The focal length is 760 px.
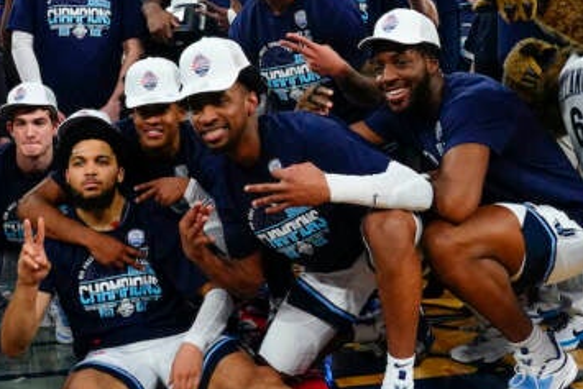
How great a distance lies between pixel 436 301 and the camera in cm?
412

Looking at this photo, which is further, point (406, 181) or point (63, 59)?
point (63, 59)

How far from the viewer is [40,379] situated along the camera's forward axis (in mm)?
3099

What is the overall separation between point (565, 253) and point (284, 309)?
3.31 feet

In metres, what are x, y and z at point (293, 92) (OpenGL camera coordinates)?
(0.01, 0.44, -3.26)

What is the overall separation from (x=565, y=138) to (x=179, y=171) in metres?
1.68

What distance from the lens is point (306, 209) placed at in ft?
8.41

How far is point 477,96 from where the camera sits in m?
2.66

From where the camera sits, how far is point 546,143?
2.80m

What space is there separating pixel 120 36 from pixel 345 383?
6.59 ft

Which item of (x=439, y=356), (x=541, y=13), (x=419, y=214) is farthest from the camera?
(x=439, y=356)

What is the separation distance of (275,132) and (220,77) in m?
0.28

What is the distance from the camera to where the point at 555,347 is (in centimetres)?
264

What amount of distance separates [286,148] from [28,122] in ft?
4.40

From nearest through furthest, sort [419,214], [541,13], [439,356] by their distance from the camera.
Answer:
[541,13]
[419,214]
[439,356]

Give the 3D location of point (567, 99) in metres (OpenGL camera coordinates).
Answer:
(0.99, 0.34, -2.73)

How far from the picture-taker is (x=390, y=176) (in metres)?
2.44

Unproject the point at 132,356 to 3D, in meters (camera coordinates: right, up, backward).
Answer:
(-0.54, -0.55, -2.59)

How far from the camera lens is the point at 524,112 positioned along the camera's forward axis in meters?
2.73

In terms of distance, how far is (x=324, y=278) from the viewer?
8.97ft

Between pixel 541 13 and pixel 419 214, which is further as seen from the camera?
pixel 419 214

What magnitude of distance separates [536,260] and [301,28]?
135cm
